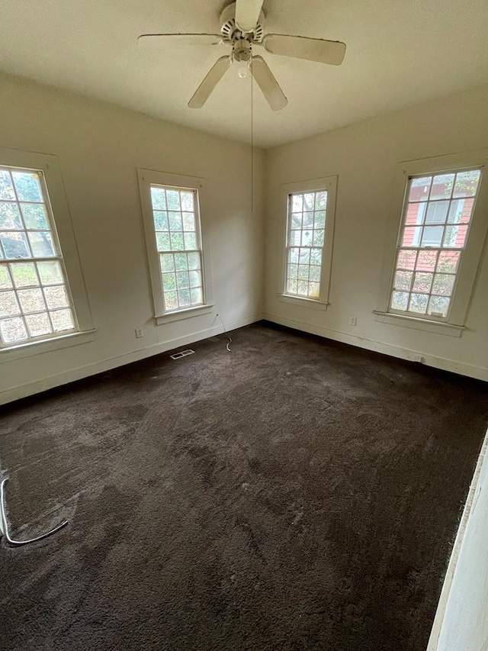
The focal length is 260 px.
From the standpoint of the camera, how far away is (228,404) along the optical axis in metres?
2.44

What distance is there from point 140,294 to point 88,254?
0.69 m

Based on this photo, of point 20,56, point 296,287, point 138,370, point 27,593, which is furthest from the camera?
point 296,287

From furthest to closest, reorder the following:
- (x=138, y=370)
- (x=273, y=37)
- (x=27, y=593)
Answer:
(x=138, y=370)
(x=273, y=37)
(x=27, y=593)

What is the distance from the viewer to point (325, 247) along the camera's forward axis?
365cm

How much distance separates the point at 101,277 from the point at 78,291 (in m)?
0.28

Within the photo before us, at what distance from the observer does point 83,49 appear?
179 centimetres

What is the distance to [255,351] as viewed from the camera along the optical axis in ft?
11.6

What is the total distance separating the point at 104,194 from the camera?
269 centimetres

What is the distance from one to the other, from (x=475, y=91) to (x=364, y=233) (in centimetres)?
144

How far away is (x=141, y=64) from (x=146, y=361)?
9.31 ft

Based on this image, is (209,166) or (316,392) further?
(209,166)

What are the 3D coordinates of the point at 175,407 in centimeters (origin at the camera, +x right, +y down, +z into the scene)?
(-64, 76, 240)

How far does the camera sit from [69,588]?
1151 millimetres

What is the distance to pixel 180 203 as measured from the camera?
3311mm

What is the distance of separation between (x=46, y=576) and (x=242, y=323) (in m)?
3.61

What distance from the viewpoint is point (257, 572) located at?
1.20m

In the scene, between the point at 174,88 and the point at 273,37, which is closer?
the point at 273,37

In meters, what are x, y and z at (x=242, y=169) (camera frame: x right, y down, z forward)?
(-0.03, -2.30, 3.79)

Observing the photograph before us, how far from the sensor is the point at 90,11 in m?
1.50

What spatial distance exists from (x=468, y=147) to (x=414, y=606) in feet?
11.4

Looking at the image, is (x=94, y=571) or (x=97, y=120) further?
(x=97, y=120)

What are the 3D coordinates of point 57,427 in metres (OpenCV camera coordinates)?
(-1.56, 0.85, 2.15)
